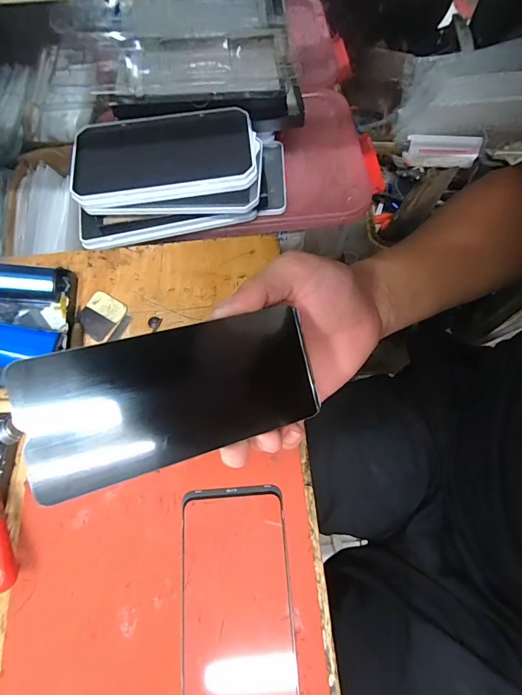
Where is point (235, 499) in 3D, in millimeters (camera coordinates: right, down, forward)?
(-18, 110, 274)

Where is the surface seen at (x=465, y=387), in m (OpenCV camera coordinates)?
(0.233, 0.046, 0.432)

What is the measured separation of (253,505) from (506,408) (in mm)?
303

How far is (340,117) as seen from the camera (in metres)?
0.47

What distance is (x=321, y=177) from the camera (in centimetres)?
44.0

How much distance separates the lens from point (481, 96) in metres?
0.47

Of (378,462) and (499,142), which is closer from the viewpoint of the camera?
(378,462)

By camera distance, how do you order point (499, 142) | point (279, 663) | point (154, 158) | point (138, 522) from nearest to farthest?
point (279, 663)
point (138, 522)
point (154, 158)
point (499, 142)

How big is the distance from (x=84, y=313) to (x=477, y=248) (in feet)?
1.12

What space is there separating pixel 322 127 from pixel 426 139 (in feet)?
0.56

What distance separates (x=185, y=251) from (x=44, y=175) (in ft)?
0.97

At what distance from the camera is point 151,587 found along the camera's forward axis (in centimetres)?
25.5

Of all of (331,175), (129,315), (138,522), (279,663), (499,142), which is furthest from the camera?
(499,142)

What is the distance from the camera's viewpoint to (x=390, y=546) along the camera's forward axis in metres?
0.42

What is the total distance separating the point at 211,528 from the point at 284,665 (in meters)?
0.09

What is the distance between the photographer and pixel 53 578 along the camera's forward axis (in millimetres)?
259

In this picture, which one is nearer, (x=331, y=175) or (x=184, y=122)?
(x=184, y=122)

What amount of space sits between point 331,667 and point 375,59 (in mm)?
758

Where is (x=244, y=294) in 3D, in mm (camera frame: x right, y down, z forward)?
(-10, -30, 220)

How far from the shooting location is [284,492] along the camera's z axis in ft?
0.91

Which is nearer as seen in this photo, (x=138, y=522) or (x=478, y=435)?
(x=138, y=522)

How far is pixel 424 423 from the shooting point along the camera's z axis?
40.6 cm

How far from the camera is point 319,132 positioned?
0.46m
